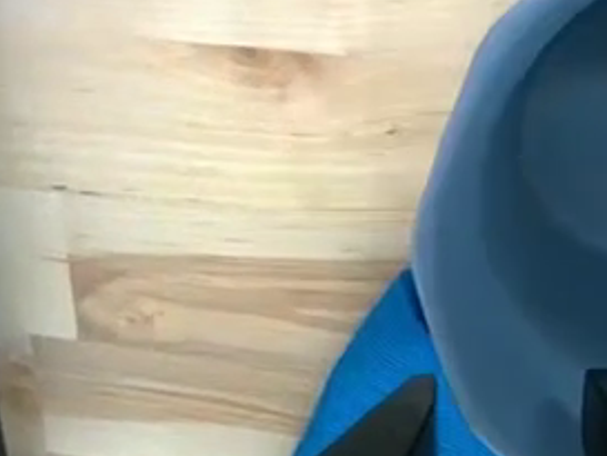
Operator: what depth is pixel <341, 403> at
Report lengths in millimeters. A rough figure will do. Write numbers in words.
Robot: Two hundred two millimetres
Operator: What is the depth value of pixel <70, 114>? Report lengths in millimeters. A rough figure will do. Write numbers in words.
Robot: Two hundred eight millimetres
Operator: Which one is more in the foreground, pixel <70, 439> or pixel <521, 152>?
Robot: Pixel <521, 152>
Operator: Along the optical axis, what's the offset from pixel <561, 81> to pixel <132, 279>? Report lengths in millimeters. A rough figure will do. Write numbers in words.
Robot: Sixty-three millimetres
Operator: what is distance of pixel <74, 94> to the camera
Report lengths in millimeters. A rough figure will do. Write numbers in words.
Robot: Two hundred five millimetres
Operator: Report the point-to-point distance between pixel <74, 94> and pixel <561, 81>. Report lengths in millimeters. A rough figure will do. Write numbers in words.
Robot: One hundred twenty-six millimetres
